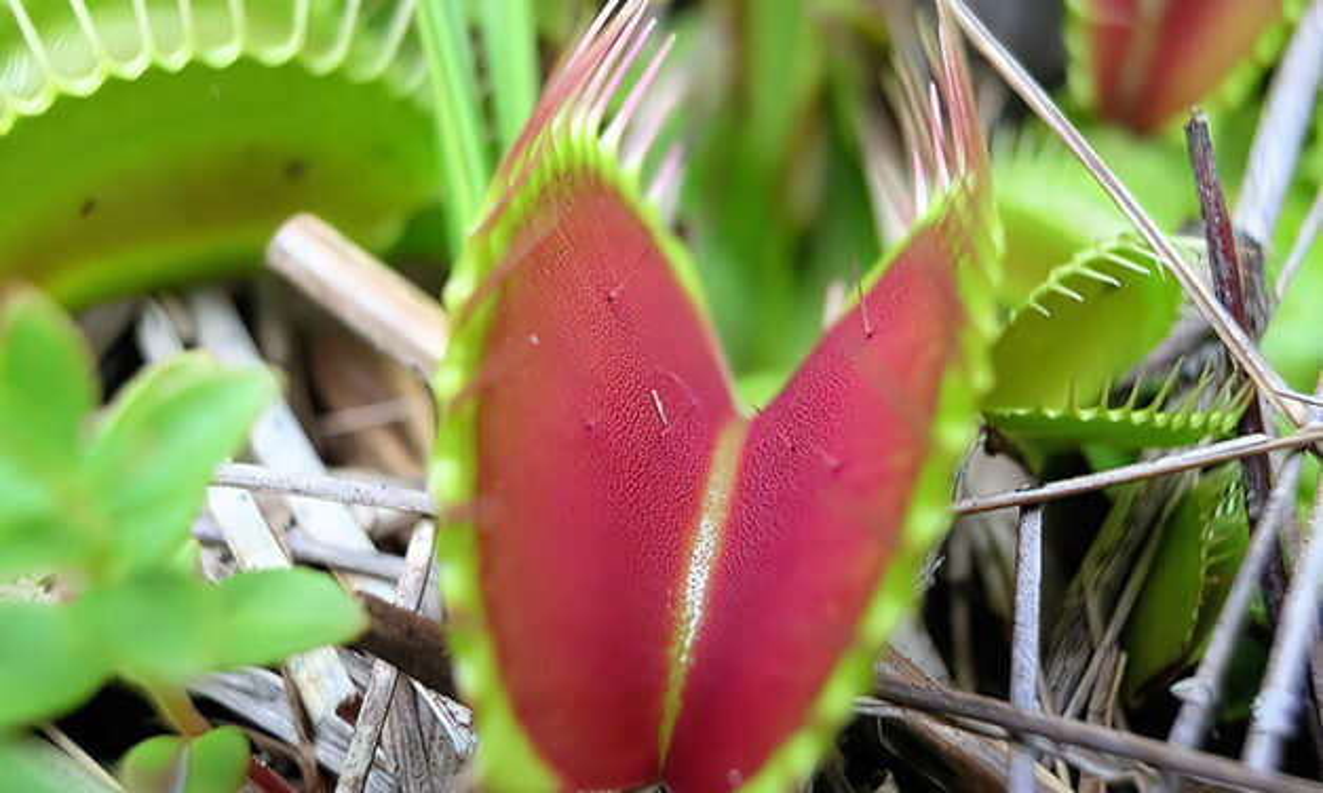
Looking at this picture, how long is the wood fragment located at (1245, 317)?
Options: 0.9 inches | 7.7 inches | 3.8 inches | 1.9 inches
0.9 inches
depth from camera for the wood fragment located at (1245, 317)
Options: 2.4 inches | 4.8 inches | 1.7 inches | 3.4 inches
3.4 inches
